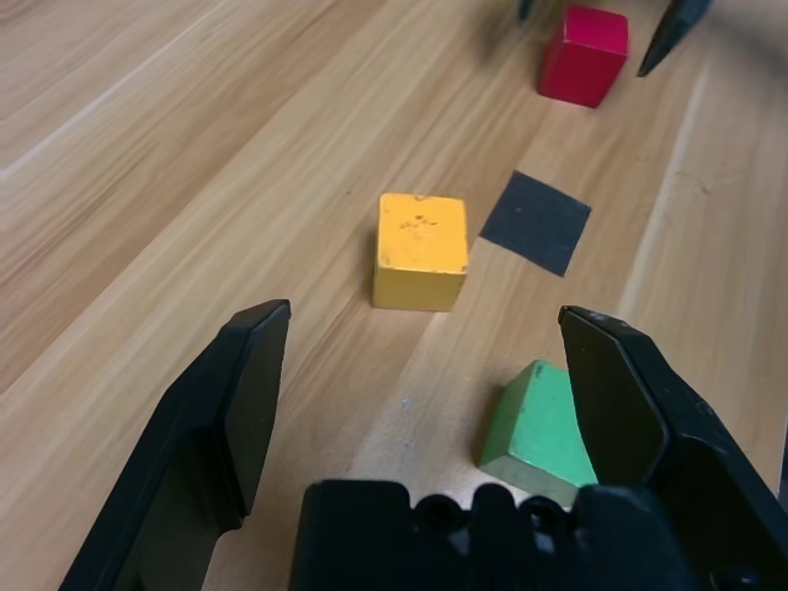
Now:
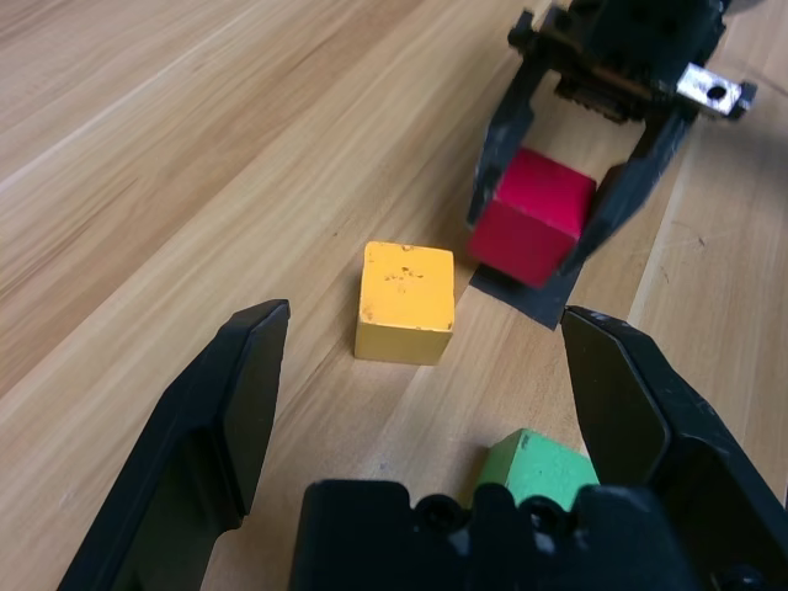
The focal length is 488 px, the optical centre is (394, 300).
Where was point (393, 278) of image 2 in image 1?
[408, 226]
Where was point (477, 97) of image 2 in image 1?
[481, 57]
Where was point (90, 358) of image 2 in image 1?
[124, 313]
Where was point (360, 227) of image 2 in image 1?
[372, 184]
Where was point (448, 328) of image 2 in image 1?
[462, 270]
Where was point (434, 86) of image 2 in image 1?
[438, 47]
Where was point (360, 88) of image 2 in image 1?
[366, 51]
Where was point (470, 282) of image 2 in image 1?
[481, 232]
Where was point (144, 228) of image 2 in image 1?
[166, 191]
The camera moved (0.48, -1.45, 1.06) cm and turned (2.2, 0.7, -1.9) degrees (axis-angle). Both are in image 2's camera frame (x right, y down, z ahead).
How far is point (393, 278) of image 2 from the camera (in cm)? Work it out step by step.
Match in image 1: (408, 226)
Lens distortion: small
With the camera's turn undone = (408, 226) rotated by (-2.2, -0.7, 1.9) degrees = (404, 245)
Disparity in y = 245 − 278 = -33 px
Pixels from centre = 245 − 300 = -55 px
Depth = (focal length × move down − pixels from centre × move ahead) ÷ disparity = (488 × (-1.45) − (-55) × 1.06) ÷ (-33) = (-707.6 − (-58.3)) ÷ (-33) = -649.3 ÷ (-33) = 19.7 cm
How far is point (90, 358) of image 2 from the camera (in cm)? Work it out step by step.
Match in image 1: (124, 313)
Lens distortion: small
With the camera's turn undone = (124, 313) rotated by (-2.2, -0.7, 1.9) degrees = (115, 323)
Disparity in y = 323 − 358 = -35 px
Pixels from centre = 323 − 300 = 23 px
Depth = (focal length × move down − pixels from centre × move ahead) ÷ disparity = (488 × (-1.45) − 23 × 1.06) ÷ (-35) = (-707.6 − 24.38) ÷ (-35) = -731.98 ÷ (-35) = 20.9 cm
